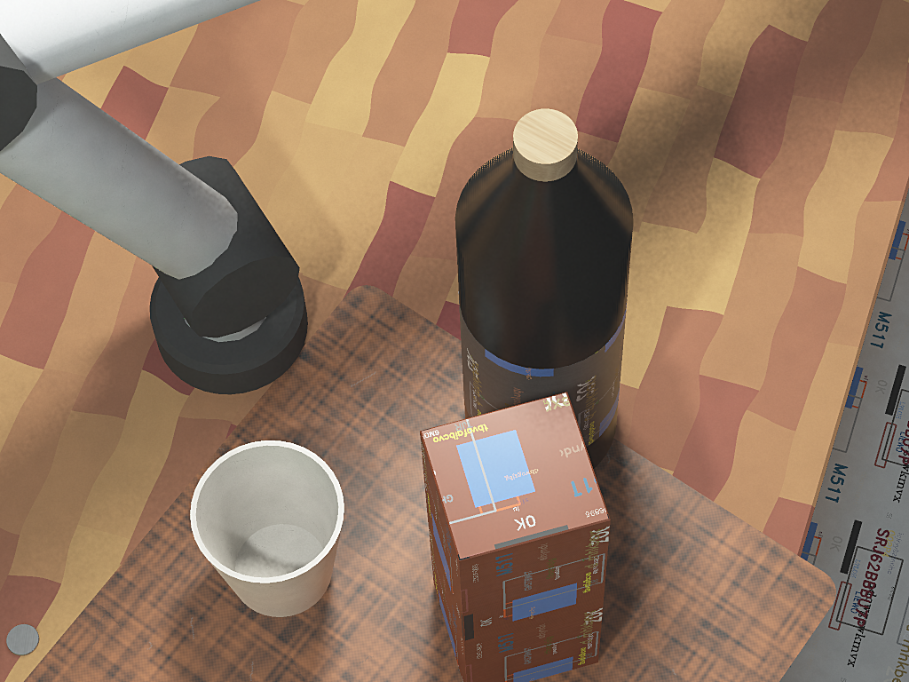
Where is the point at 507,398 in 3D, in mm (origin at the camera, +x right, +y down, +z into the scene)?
(28, 30, 1268)

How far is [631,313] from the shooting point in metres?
1.41

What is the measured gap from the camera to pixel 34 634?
52.39 inches

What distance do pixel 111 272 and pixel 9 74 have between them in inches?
16.06

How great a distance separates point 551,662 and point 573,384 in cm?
15.8

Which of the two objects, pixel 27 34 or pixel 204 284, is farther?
pixel 204 284

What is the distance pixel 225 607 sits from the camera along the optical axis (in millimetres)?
1337

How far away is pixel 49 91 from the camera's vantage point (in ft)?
3.64

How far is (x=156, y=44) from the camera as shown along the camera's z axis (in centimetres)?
150.8

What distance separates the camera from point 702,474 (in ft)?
4.48

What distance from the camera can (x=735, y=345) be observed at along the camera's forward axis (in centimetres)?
140.3

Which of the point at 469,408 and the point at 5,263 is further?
the point at 5,263

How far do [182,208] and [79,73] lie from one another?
0.30 m

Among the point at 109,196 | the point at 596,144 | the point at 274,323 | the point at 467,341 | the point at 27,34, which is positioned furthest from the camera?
the point at 596,144

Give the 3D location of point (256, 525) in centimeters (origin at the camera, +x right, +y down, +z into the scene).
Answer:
(-11.2, 10.4, 134.8)

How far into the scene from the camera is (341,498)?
1.27m

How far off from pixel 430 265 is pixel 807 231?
8.97 inches
